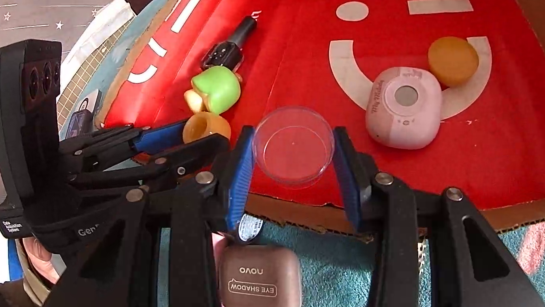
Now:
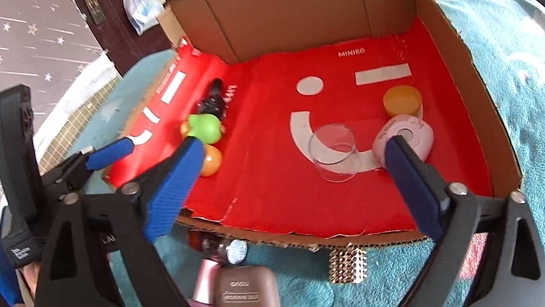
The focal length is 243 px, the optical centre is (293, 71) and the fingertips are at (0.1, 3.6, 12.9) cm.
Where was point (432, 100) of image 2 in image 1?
[501, 41]
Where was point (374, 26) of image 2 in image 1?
out of view
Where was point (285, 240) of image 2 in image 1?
[321, 221]
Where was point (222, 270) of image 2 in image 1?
[229, 249]
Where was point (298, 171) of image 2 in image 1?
[338, 110]
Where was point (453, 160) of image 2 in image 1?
[529, 120]
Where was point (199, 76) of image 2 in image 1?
[217, 1]
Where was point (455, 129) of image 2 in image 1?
[531, 80]
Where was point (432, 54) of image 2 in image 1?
out of view
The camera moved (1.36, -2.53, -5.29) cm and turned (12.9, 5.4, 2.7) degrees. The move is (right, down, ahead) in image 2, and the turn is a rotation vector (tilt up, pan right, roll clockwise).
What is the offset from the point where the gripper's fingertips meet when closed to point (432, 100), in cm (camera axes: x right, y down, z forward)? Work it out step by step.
Same point in image 1: (501, 41)
Lens distortion: too large to triangulate
Estimated depth ≈ 20.8 cm
Right of the camera ≈ 13.6 cm
Down from the camera ≈ 2.8 cm
From the fingertips = (right, down, depth) - fingertips = (13.6, 2.8, 20.8) - (0.1, 3.6, 12.9) = (13.5, -0.8, 7.9) cm
Would the fingertips close on that exact spot? no
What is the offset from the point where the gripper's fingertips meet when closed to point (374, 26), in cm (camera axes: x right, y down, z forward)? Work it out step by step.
Same point in image 1: out of view, so can't triangulate
Estimated depth ≈ 30.7 cm
Right of the camera ≈ 10.7 cm
Down from the camera ≈ -6.0 cm
From the fingertips = (right, down, depth) - fingertips = (10.7, -6.0, 30.7) - (0.1, 3.6, 12.9) = (10.6, -9.6, 17.8) cm
Would the fingertips close on that exact spot? no
